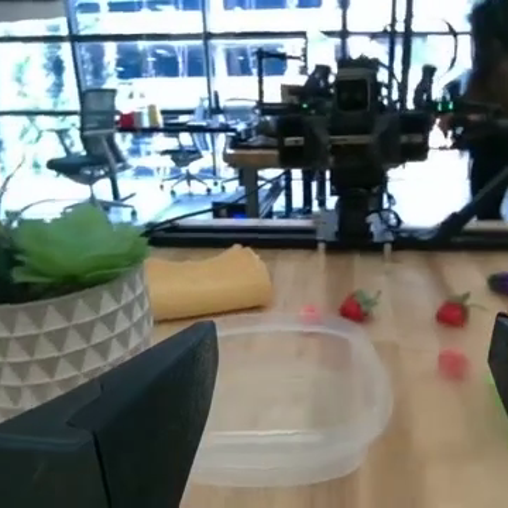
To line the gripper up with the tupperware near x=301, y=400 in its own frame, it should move 16 millimeters left and 189 millimeters down.
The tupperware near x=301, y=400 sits 295 millimeters from the gripper's fingertips.
